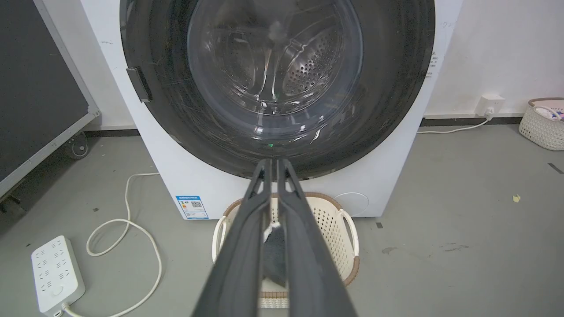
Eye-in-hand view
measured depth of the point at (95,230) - 68 centimetres
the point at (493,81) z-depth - 91 centimetres
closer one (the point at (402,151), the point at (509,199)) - The point at (402,151)
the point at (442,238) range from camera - 61 centimetres
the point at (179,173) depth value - 54 centimetres
